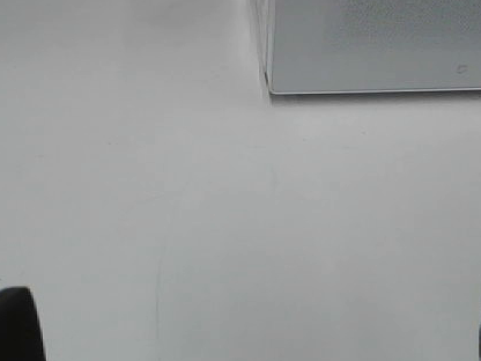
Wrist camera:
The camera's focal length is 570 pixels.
The gripper's remaining advance to be level with the microwave seen at <354, 20> is thirty-nine centimetres.
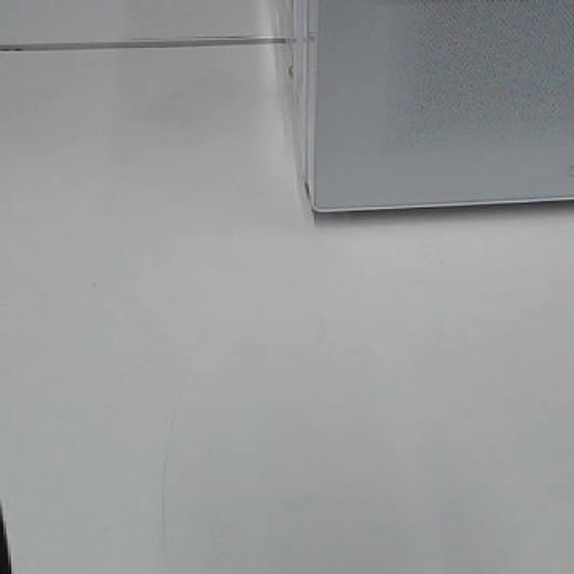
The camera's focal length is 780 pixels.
The gripper's remaining advance to be level with the microwave seen at <431, 102> is forty centimetres.
